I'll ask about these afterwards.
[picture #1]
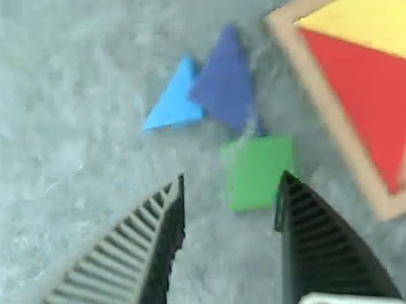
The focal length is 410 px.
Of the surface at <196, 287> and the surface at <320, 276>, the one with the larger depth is the surface at <196, 287>.
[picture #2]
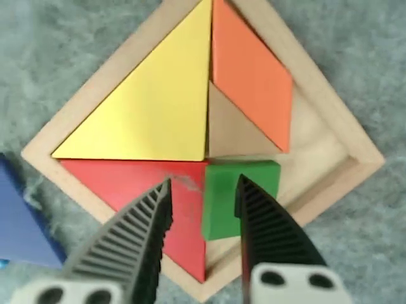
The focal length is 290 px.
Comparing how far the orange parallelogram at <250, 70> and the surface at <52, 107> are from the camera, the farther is the surface at <52, 107>.
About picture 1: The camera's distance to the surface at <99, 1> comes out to 0.203 metres.
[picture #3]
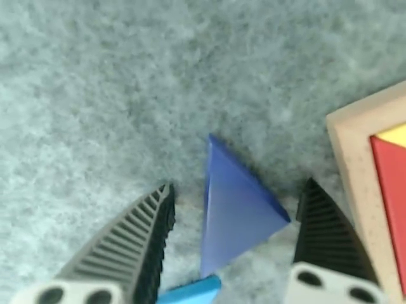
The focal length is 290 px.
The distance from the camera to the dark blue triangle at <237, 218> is 0.112 metres.
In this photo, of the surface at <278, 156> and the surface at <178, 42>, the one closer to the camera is the surface at <178, 42>.
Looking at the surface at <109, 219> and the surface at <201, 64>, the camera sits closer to the surface at <201, 64>.
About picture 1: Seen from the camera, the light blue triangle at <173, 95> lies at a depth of 0.197 metres.
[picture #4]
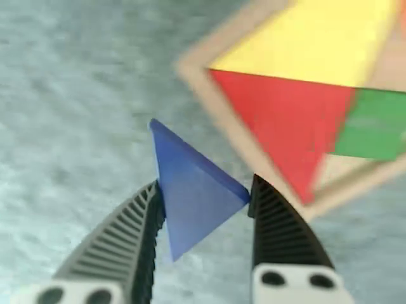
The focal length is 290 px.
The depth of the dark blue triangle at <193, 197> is 0.115 metres.
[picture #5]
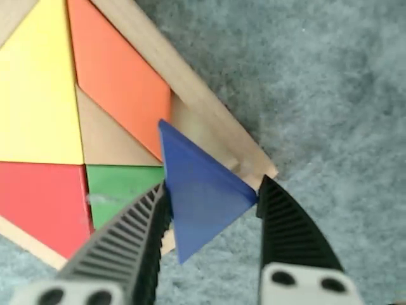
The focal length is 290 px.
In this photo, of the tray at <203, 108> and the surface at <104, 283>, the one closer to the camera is the surface at <104, 283>.
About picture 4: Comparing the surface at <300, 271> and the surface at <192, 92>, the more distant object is the surface at <192, 92>.
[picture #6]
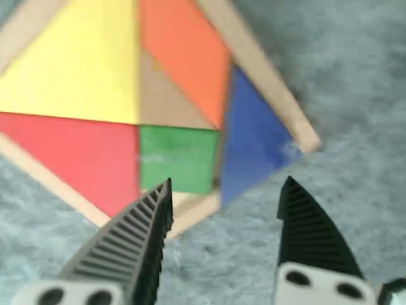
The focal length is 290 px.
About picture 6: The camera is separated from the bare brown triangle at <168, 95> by 0.116 metres.
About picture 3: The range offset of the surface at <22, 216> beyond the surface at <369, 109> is 0.025 metres.
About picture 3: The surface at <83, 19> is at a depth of 0.085 metres.
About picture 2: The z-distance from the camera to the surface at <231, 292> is 0.159 metres.
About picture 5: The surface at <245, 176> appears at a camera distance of 0.120 metres.
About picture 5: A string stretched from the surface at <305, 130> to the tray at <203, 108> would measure 0.040 metres.
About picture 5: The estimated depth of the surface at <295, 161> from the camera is 0.117 metres.
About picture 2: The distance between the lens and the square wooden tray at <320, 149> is 0.128 metres.
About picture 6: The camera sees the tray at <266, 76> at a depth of 0.110 metres.
